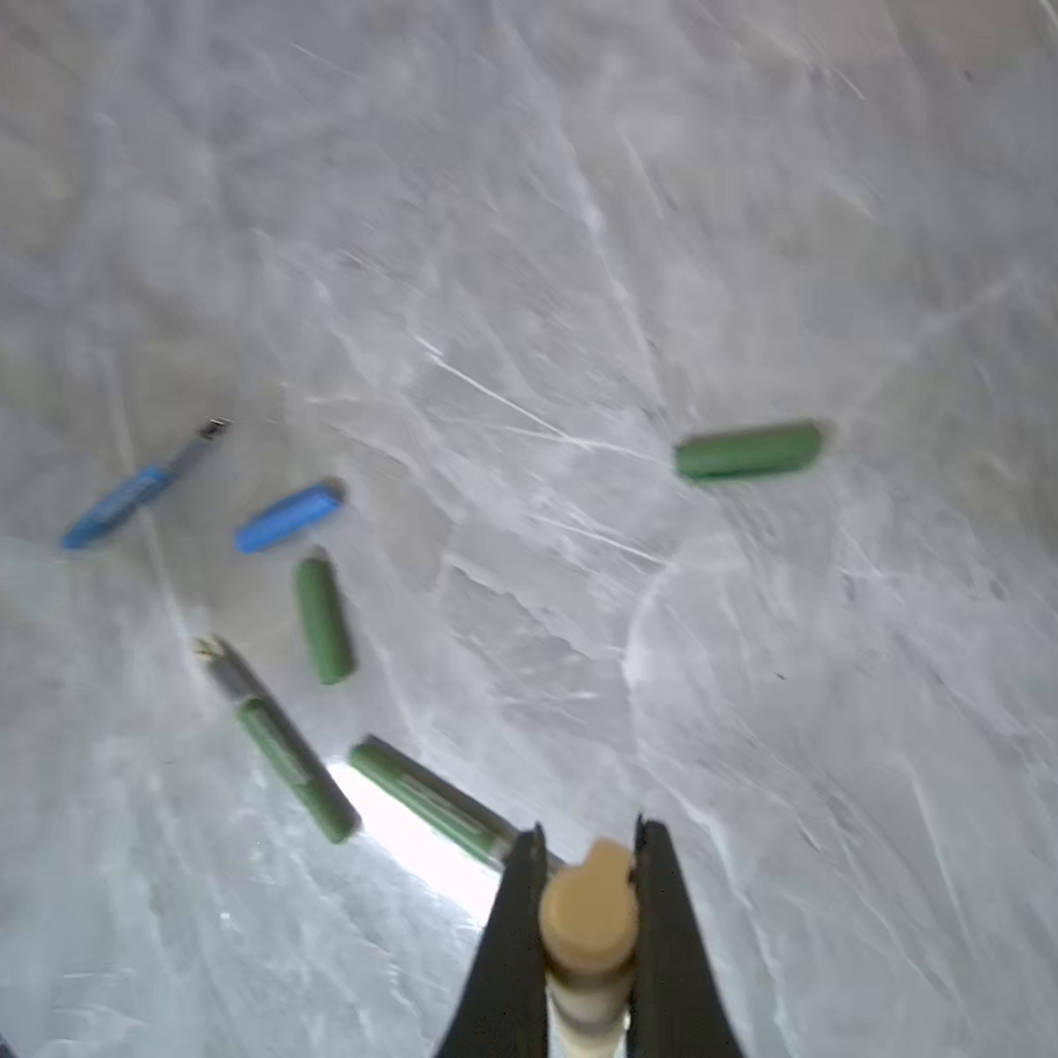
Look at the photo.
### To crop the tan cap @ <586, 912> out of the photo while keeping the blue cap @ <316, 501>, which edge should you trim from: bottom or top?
bottom

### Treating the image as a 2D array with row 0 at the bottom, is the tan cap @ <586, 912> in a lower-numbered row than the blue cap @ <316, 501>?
yes

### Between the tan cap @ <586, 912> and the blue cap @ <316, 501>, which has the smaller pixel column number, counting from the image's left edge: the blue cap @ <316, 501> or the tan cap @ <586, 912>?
the blue cap

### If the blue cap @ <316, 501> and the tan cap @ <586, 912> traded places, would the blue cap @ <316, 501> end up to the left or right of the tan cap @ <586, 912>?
right

